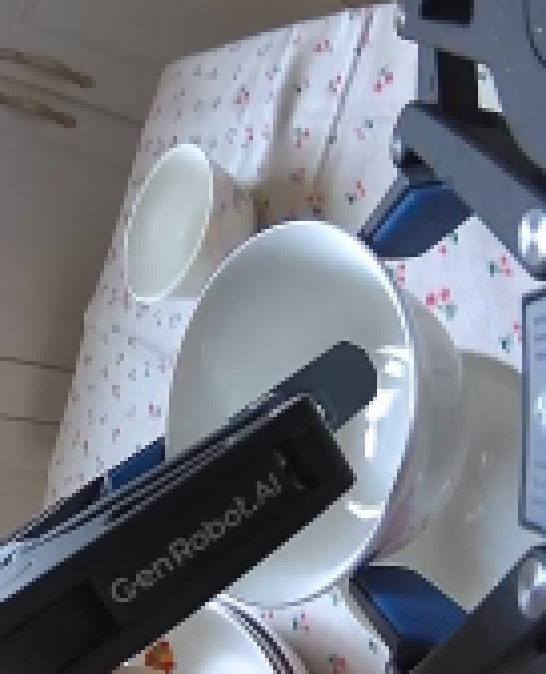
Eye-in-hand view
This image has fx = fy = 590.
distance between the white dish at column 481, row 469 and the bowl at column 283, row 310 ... 0.117 m
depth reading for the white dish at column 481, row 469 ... 0.236 m
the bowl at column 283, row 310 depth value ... 0.185 m
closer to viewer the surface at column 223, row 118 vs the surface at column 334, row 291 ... the surface at column 334, row 291
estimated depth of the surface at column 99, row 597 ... 0.078 m
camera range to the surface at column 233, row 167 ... 0.437 m
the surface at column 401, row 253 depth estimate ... 0.135 m
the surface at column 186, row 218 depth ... 0.435 m
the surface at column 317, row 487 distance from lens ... 0.099 m
